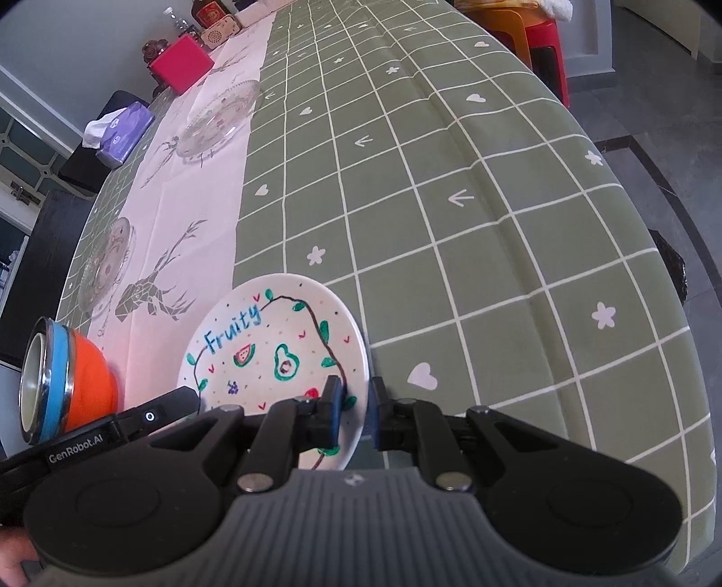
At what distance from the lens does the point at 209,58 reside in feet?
1.983

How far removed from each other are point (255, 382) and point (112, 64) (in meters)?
1.335

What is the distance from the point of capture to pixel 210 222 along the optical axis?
30.4 centimetres

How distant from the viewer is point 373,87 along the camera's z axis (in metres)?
0.281

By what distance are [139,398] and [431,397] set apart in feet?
0.858

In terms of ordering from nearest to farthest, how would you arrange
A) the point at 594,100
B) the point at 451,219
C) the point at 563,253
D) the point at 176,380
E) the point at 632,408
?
the point at 632,408
the point at 563,253
the point at 451,219
the point at 176,380
the point at 594,100

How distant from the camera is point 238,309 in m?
0.200

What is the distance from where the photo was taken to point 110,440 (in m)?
0.133

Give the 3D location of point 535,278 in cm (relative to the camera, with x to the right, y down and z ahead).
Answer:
(9.4, -1.3, 15.8)

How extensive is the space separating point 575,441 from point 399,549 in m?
0.126

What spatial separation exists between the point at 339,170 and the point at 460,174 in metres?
0.097

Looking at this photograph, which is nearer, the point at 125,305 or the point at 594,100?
the point at 125,305

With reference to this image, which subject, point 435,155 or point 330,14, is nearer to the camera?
point 435,155

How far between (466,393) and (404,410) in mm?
70

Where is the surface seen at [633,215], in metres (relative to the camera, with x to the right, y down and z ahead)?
(0.163, -0.052, 0.143)

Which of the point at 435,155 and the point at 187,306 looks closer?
the point at 435,155

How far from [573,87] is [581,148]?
1.437m

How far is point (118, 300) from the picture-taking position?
13.60 inches

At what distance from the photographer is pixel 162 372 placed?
25.5 cm

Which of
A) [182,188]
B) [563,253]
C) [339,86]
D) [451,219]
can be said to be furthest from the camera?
[182,188]

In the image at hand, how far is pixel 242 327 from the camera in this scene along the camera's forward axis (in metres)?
0.197

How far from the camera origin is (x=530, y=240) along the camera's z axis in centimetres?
16.6

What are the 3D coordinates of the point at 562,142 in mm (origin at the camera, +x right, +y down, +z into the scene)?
(140, -109, 177)
